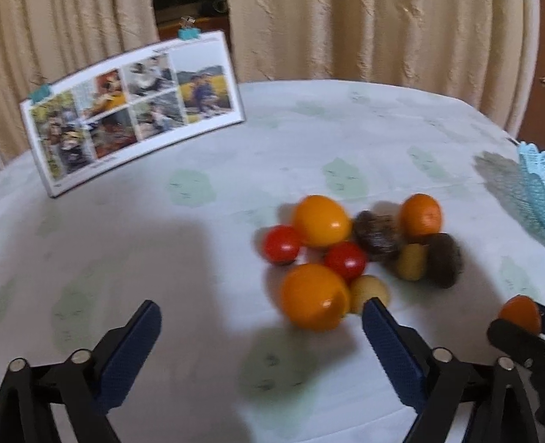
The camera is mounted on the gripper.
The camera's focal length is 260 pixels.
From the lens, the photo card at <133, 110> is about 27.2 centimeters away.
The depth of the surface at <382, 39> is 57.3 centimeters.
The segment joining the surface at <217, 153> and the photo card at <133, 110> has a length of 12.8 centimeters.
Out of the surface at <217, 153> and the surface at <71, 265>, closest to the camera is the surface at <71, 265>.
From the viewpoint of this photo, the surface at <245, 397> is 11.6 centimeters away.
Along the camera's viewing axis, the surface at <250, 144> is 30.3 centimeters out.
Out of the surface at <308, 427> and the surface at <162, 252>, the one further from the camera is the surface at <162, 252>.
